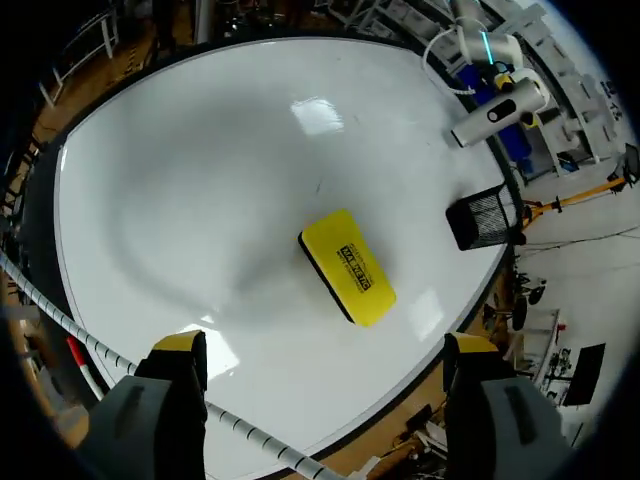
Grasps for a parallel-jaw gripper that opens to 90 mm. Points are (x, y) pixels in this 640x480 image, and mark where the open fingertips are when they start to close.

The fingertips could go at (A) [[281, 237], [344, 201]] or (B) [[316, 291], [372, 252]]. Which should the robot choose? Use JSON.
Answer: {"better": "B", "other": "slips"}

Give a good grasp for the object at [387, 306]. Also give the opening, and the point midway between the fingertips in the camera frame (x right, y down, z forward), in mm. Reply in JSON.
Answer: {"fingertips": [[313, 290], [377, 258]], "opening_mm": 78, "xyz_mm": [23, 28, 208]}

